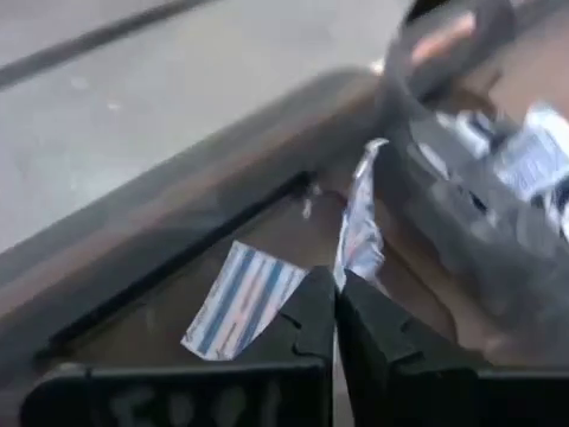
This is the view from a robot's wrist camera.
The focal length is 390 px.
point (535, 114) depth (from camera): 8 inches
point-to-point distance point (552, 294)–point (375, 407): 5 inches
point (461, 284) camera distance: 8 inches
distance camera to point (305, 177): 8 inches
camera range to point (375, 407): 3 inches
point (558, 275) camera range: 6 inches
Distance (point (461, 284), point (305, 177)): 4 inches
